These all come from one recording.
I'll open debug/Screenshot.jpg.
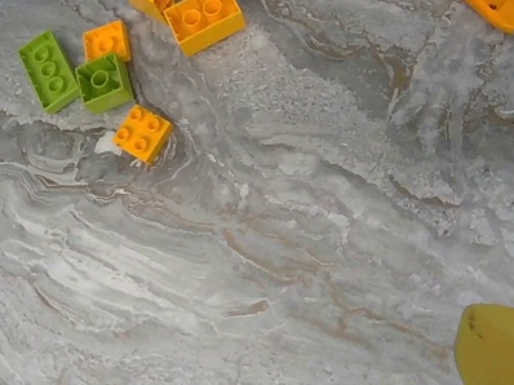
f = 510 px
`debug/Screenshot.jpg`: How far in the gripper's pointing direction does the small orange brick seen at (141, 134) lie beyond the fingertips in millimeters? 243
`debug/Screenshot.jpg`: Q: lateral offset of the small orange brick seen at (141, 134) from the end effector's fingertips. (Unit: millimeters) left by 43
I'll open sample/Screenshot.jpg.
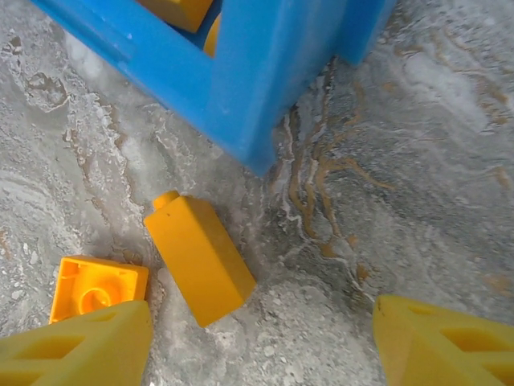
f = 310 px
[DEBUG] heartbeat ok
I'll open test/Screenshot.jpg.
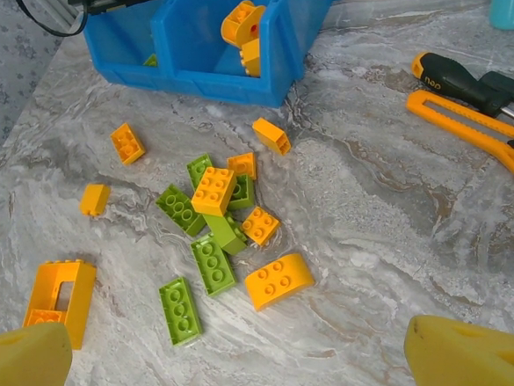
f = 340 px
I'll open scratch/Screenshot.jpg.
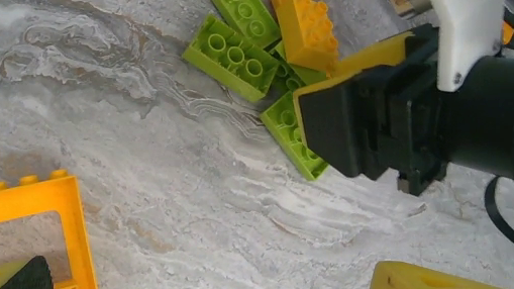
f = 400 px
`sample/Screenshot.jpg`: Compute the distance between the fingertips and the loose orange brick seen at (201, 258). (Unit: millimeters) 24
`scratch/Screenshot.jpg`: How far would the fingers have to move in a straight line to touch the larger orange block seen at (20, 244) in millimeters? 174
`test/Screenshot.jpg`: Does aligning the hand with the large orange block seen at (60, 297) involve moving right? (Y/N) N
